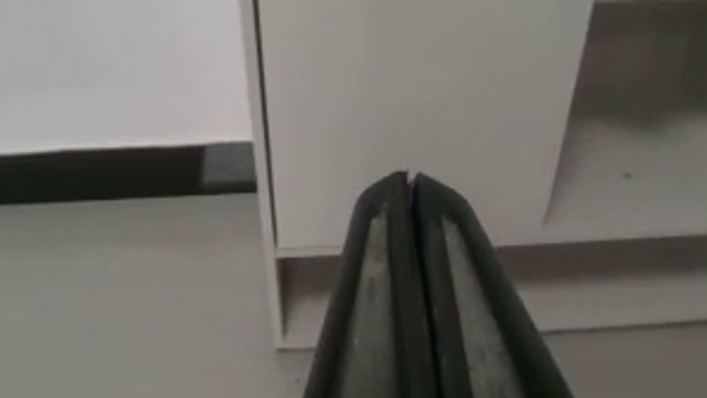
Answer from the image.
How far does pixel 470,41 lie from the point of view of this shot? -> ~65.6 centimetres
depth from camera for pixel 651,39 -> ~101.3 centimetres
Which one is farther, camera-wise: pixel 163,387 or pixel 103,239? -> pixel 103,239
